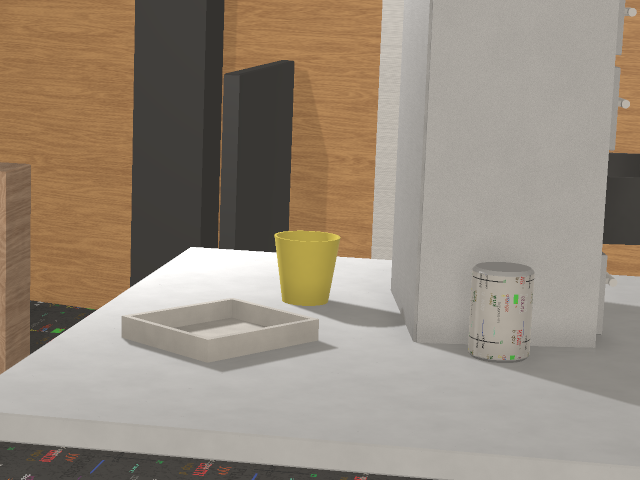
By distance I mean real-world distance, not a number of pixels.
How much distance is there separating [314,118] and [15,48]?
119.9 cm

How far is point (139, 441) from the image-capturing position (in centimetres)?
152.1

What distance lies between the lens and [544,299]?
1909 mm

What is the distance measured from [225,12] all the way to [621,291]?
10.151 feet

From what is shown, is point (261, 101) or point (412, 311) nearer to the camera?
point (412, 311)

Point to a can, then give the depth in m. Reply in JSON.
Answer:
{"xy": [501, 312], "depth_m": 1.811}

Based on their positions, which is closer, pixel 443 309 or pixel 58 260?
pixel 443 309

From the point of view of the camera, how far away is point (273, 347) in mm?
1848

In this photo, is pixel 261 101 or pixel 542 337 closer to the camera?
pixel 542 337

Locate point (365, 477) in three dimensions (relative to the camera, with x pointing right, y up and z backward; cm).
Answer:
(11.2, -58.3, -377.5)

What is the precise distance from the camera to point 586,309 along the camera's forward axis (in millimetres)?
1913

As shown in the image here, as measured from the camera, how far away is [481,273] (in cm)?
181.7

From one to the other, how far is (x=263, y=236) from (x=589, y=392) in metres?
2.889

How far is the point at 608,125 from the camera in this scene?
73.85 inches

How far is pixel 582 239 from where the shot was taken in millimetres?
1898

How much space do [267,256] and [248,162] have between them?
1.818 metres

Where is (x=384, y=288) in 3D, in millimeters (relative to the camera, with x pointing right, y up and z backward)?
(94, -71, -2245)

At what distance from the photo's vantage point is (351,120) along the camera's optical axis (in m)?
5.035
